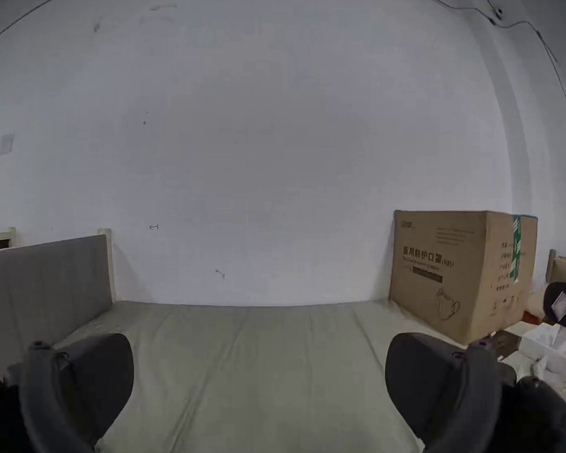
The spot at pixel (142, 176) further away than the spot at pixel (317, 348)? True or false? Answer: True.
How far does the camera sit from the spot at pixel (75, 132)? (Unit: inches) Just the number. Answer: 35.6
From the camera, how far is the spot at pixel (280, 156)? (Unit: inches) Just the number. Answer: 43.3
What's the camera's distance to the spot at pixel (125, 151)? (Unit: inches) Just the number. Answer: 38.4
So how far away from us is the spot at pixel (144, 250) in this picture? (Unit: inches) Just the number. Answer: 40.2
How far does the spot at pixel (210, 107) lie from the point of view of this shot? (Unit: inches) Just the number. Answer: 40.6
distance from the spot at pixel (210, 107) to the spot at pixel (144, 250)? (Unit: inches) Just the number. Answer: 31.2
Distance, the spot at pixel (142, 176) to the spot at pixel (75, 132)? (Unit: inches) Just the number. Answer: 22.9
